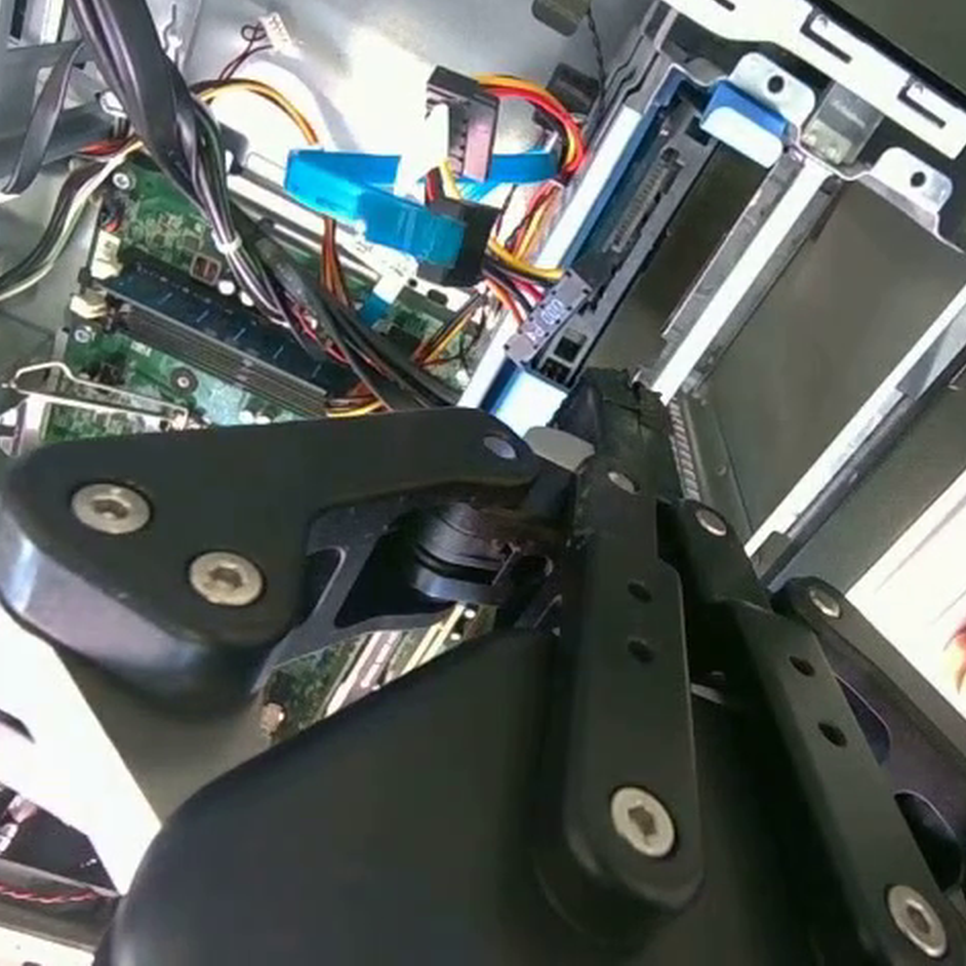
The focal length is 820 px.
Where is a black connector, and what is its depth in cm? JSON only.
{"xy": [472, 109], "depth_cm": 17.2}
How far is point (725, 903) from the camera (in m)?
0.07
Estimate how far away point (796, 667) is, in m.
0.09
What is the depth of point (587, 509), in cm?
11.3
